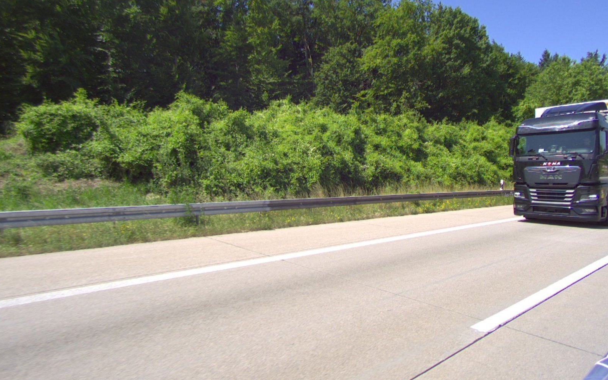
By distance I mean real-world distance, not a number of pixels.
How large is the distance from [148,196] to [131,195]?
60 cm

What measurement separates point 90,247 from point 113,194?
17.0 ft

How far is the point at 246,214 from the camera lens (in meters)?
10.9

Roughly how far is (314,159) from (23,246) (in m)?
11.0

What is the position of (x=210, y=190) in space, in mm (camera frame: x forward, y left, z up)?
(13096, 3241, -18)

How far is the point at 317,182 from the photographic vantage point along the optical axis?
648 inches

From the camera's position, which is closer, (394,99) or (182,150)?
(182,150)

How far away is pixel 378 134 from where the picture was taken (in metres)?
25.0

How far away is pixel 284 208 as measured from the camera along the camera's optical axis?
1152 cm

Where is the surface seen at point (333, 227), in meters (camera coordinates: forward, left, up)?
(10.77, -0.84, -1.01)

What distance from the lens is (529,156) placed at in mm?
12508

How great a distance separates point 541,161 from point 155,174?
42.1 ft

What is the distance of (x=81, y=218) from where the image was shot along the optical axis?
26.3ft

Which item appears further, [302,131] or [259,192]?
[302,131]

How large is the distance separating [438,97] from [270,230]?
38.5 metres

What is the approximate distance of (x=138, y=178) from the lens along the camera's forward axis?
14663 millimetres

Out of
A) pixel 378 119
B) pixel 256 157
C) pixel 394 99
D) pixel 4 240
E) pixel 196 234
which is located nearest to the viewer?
pixel 4 240

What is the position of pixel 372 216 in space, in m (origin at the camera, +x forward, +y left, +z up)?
(13.40, -2.43, -0.88)

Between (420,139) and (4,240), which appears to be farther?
(420,139)

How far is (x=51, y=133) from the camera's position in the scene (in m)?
14.6

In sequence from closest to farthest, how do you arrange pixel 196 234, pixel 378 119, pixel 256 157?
1. pixel 196 234
2. pixel 256 157
3. pixel 378 119

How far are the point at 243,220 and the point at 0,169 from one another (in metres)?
8.67

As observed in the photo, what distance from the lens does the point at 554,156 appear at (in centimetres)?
1190
